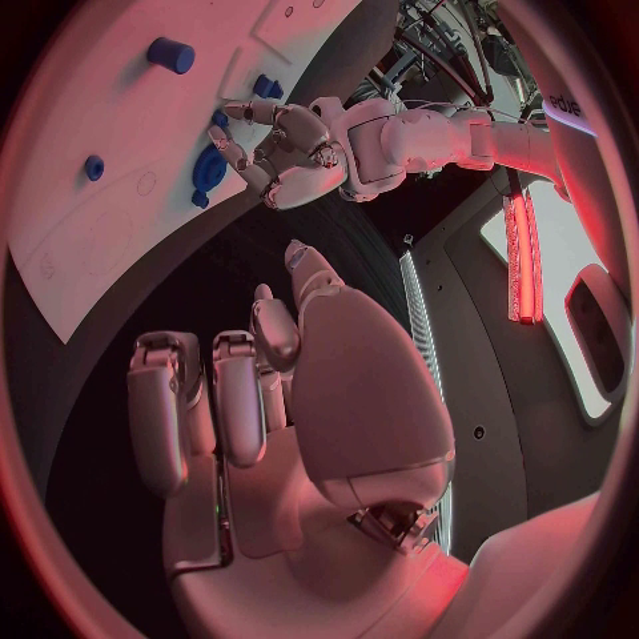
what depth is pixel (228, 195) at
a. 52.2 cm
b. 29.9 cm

b

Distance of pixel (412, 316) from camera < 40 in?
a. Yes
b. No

b

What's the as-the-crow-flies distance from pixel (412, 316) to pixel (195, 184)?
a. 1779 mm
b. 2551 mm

b

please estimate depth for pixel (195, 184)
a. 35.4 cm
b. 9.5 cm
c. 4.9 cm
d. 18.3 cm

d

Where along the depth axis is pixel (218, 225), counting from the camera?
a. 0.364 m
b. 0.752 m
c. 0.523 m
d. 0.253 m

a

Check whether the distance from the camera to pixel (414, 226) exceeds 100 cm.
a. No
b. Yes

b

